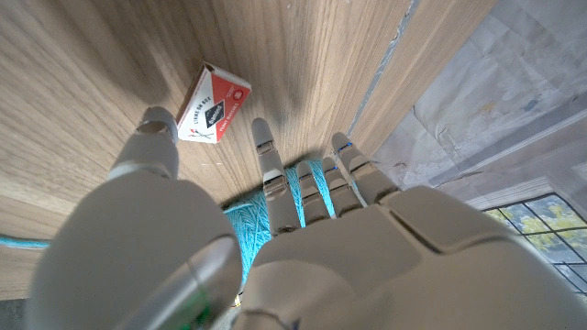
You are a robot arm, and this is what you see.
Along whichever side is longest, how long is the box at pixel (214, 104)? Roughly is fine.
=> approx. 6 centimeters
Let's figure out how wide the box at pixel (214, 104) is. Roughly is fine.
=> approx. 4 centimeters
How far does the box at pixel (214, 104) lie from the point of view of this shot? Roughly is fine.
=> approx. 14 centimeters
